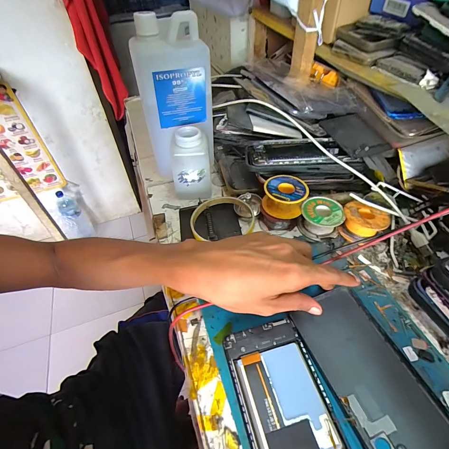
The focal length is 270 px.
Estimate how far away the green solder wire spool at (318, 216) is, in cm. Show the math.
Endpoints: (300, 218), (345, 218)
Physical size ≈ 6.0 cm
Size in pixels = 345 - 300 = 45 px
Distance = focal length · physical size / size in pixels = 270 · 6.0 / 45 = 36.0 cm
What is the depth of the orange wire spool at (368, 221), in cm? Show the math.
Endpoints: (338, 227), (389, 227)
Physical size ≈ 6.4 cm
Size in pixels = 389 - 338 = 51 px
Distance = focal length · physical size / size in pixels = 270 · 6.4 / 51 = 33.9 cm
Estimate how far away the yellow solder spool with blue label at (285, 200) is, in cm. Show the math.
Endpoints: (263, 197), (307, 197)
Physical size ≈ 5.8 cm
Size in pixels = 307 - 263 = 44 px
Distance = focal length · physical size / size in pixels = 270 · 5.8 / 44 = 35.6 cm
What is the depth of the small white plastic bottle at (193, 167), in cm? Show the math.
Endpoints: (187, 126), (193, 199)
Physical size ≈ 10.5 cm
Size in pixels = √((193 - 187)² + (199 - 126)²) = 73 px
Distance = focal length · physical size / size in pixels = 270 · 10.5 / 73 = 38.8 cm
